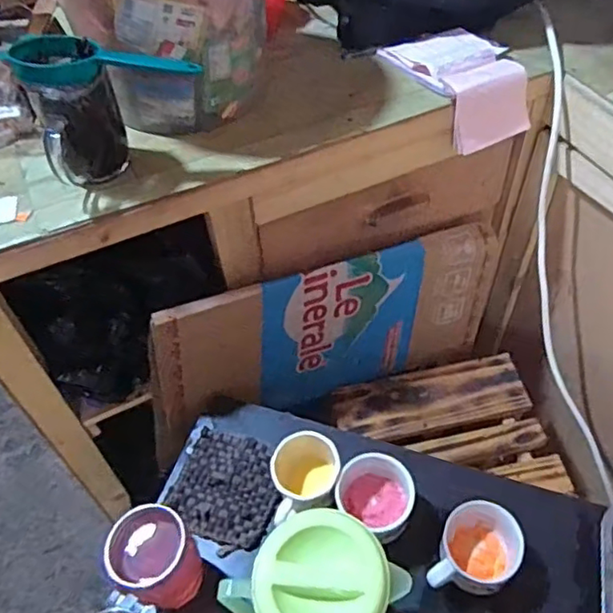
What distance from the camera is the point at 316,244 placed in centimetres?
82.1

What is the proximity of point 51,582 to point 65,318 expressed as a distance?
95.4 centimetres

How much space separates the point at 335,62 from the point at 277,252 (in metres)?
0.274

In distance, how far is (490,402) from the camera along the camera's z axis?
925 millimetres

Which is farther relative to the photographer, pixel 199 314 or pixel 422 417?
pixel 422 417

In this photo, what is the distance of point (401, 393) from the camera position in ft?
3.024

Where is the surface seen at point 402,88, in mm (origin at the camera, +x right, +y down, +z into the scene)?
(127, -288, 762)

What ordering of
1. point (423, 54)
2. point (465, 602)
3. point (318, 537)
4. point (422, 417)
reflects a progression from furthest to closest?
point (422, 417)
point (423, 54)
point (465, 602)
point (318, 537)

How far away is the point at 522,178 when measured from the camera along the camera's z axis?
89.9 centimetres

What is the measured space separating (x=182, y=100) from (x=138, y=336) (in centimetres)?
31.6

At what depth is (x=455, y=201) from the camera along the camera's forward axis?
2.911 feet

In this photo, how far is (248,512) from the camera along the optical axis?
727 mm

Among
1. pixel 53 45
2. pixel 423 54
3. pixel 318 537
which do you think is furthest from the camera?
pixel 423 54

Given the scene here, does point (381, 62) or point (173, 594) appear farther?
point (381, 62)

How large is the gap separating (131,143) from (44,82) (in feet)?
0.437

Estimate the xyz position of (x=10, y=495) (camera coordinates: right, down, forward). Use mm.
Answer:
(-731, 464, 1554)

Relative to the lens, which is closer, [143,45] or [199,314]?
[143,45]

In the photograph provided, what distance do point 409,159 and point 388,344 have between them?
30.8 cm

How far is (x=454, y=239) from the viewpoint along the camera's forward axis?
87.2 centimetres

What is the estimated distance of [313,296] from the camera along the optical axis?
807mm

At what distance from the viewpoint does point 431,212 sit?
87.3cm

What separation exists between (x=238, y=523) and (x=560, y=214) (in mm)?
626

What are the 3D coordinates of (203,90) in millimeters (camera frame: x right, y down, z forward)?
(-117, -248, 672)
